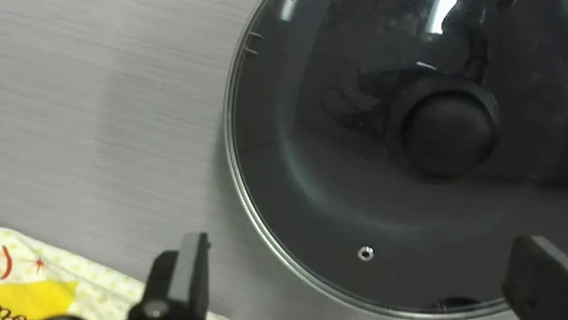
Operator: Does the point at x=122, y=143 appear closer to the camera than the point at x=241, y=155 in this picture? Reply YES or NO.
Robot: NO
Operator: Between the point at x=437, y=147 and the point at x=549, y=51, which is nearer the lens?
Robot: the point at x=437, y=147
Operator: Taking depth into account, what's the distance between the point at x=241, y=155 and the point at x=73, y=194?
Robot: 21.3 centimeters
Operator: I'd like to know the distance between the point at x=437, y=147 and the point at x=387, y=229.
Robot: 17.8 centimeters
